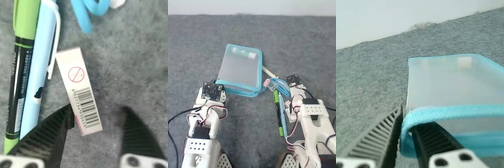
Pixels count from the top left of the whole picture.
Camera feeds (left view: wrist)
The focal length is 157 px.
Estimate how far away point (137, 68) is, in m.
0.112
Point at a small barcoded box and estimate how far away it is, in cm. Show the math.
Pixel: (78, 89)
Opposite edges: (67, 94), (91, 87)
Apparent span = sqrt((91 - 67)^2 + (94 - 87)^2) = 25 px
Real span ≈ 1.7 cm
Distance = focal length * real span / apparent span = 157 * 1.7 / 25 = 10.7 cm
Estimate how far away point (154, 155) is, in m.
0.080
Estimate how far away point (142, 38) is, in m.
0.106
